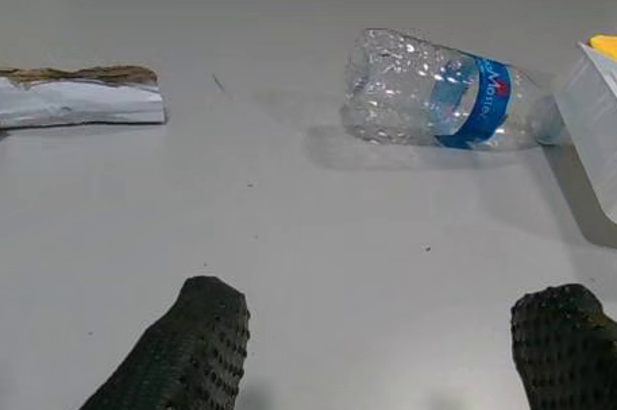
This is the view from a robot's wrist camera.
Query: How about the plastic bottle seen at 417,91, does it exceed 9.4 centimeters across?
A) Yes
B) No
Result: B
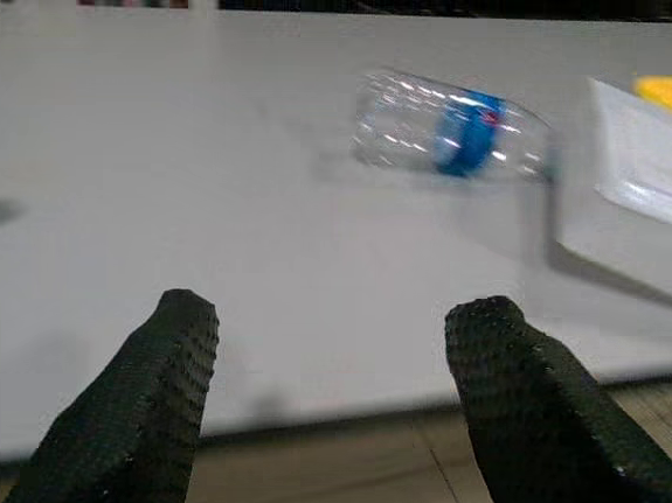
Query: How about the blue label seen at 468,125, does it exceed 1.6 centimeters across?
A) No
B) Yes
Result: B
